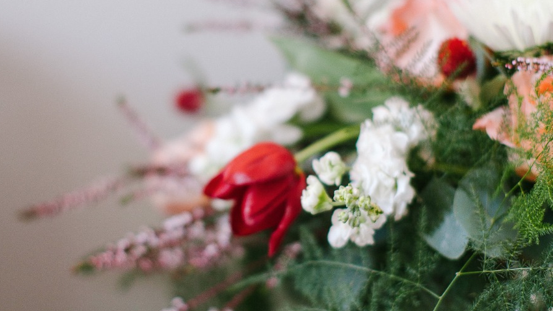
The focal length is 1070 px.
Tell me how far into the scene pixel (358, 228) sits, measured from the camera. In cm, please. 64.1 cm
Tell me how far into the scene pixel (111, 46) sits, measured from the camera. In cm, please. 95.1 cm
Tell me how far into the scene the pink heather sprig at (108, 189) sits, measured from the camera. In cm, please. 84.2 cm
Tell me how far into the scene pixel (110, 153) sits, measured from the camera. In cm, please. 94.6 cm
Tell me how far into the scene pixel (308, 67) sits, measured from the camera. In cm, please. 79.9 cm
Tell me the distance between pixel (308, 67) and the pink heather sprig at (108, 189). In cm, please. 18.5 cm
